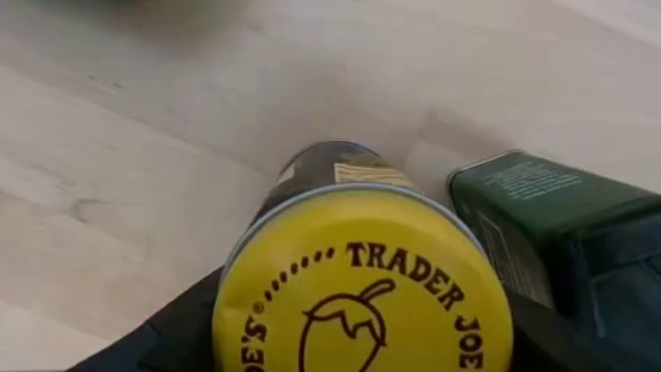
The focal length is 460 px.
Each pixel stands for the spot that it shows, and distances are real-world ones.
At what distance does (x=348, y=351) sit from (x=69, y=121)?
14.9cm

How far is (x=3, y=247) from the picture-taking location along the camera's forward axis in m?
0.18

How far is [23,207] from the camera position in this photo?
6.82 inches

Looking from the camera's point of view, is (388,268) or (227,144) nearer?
(388,268)

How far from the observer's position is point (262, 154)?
170mm

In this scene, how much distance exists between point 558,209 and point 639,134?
8.8 centimetres

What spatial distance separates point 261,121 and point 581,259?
0.369 ft

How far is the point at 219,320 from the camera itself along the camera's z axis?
7.1 cm

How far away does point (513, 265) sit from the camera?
0.12m

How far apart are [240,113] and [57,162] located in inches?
2.93

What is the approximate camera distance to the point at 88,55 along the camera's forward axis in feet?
0.53

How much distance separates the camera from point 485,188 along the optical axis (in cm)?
14.3

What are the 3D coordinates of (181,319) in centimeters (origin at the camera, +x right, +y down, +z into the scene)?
(-2.5, 2.2, 7.3)

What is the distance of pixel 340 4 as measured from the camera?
6.34 inches

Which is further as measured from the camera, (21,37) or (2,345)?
(2,345)

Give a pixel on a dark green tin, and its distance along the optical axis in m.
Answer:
[584, 237], 0.097 m

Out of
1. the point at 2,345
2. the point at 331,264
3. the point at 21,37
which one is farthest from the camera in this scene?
the point at 2,345

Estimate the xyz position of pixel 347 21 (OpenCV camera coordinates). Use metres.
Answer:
(0.006, -0.057, 0.162)
